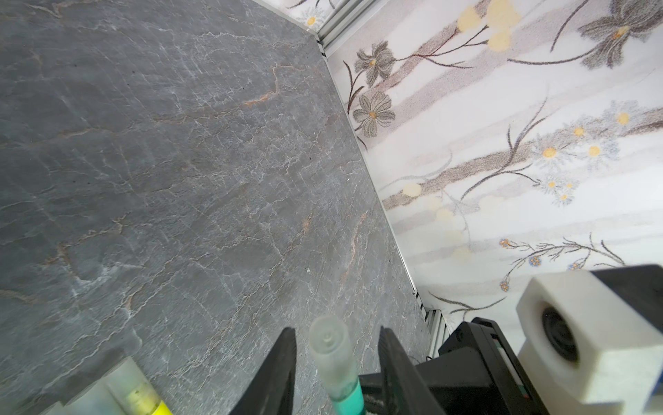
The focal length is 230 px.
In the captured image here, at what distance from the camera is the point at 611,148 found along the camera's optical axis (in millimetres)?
399

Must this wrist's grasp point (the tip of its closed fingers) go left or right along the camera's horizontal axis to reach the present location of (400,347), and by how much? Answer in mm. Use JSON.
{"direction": "right", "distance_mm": 21}

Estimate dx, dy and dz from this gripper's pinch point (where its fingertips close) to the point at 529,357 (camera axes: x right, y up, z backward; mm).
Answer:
(104, -27, -32)

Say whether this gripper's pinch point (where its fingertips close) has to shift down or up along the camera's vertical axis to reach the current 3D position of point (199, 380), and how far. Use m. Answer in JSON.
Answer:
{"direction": "down", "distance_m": 0.077}

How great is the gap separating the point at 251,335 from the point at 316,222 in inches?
6.31

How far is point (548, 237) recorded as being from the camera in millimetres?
473

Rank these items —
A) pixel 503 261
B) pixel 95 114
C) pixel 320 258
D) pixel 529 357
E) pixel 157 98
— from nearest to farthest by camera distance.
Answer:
pixel 529 357, pixel 95 114, pixel 157 98, pixel 320 258, pixel 503 261

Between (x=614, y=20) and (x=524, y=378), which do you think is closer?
(x=524, y=378)

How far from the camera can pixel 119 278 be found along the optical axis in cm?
16.2

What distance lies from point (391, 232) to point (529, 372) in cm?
42.4

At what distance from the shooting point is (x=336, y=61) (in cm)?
59.5

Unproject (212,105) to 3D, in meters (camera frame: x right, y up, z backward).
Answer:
(-0.142, 0.105, -0.260)

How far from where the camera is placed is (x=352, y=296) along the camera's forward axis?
0.358 metres

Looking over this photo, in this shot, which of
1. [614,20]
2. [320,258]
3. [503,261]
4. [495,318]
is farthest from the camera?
[495,318]

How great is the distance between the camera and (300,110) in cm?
39.2

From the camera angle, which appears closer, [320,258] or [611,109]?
[320,258]

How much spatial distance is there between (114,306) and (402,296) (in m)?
0.451

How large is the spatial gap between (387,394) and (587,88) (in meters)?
0.577

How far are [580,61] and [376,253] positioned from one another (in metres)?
0.463

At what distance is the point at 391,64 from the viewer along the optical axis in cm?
53.4

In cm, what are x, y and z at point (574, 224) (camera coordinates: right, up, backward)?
(45.6, -3.6, -44.8)

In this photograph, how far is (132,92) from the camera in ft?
0.661

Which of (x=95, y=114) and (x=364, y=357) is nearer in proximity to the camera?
(x=95, y=114)

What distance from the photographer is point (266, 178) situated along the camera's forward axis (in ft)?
0.954

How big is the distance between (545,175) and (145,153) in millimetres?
620

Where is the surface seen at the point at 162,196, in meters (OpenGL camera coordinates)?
(-0.150, 0.006, -0.197)

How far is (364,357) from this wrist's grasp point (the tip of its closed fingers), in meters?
0.294
